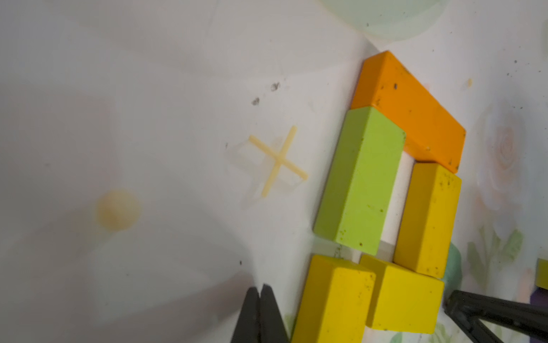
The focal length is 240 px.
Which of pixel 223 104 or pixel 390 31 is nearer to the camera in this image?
pixel 223 104

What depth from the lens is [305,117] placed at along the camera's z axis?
4.34 inches

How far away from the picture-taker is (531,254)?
274mm

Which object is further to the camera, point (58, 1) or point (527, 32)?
point (527, 32)

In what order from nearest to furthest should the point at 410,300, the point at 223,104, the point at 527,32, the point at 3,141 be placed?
1. the point at 3,141
2. the point at 223,104
3. the point at 410,300
4. the point at 527,32

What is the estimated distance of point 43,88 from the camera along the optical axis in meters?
0.063

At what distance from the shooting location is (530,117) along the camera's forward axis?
256 mm

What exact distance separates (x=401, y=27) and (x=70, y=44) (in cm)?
16.1

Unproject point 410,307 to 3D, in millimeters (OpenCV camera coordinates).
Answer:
(73, 69, 135)

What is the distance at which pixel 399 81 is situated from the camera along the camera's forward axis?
0.122 meters

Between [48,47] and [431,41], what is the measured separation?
197 millimetres

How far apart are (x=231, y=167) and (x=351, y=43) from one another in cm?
8.7

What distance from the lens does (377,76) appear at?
0.116 metres

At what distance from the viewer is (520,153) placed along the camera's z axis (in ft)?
0.807

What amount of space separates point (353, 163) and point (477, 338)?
17.1 cm

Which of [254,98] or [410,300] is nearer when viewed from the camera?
[254,98]

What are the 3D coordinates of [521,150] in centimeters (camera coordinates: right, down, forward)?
(24.3, -2.0, 24.7)

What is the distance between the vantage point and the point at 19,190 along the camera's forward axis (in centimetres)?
6.2

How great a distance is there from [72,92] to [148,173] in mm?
30

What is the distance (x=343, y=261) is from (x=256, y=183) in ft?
0.197

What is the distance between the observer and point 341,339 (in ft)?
0.367

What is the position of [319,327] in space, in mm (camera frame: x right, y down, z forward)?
(19, 63, 106)

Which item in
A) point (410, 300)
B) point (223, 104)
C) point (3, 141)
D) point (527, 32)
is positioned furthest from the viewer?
point (527, 32)
